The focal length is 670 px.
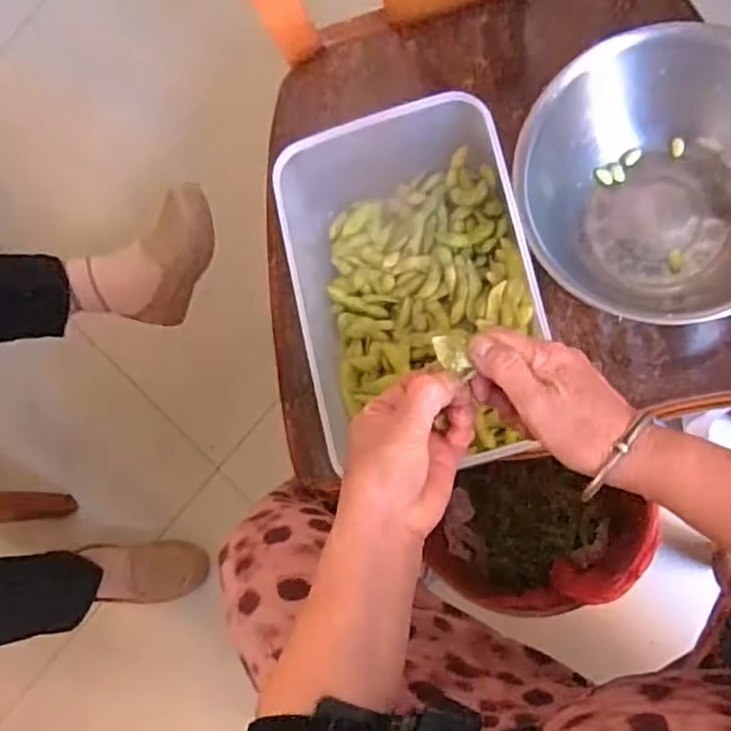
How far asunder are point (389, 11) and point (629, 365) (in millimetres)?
388

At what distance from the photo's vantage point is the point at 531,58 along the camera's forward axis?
604 mm

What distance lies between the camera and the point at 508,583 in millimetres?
719

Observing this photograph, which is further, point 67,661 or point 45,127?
point 45,127

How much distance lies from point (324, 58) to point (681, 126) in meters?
0.33

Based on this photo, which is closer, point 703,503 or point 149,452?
point 703,503

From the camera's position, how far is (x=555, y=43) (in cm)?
60.2

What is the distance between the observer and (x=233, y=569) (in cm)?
49.4

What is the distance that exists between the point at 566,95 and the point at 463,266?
14.1 cm

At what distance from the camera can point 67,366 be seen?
122.6cm

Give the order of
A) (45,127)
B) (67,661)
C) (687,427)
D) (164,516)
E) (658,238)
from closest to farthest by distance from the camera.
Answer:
1. (658,238)
2. (687,427)
3. (67,661)
4. (164,516)
5. (45,127)

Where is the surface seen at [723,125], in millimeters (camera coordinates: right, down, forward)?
(259, -170, 470)

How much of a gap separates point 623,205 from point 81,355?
3.230 ft

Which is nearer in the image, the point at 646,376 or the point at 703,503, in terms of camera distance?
the point at 703,503

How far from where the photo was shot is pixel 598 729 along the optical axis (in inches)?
12.67

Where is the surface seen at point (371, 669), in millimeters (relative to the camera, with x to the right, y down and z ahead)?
(4, 153, 321)

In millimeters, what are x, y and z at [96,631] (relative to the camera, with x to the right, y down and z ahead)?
(-431, 445, 1135)

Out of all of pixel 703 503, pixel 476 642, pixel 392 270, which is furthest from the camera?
pixel 392 270

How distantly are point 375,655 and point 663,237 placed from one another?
1.283 ft

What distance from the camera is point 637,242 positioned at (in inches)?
20.54

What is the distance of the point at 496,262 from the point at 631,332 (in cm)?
12.0

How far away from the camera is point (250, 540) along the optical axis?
1.659 feet

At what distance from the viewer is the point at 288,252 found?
1.717 ft
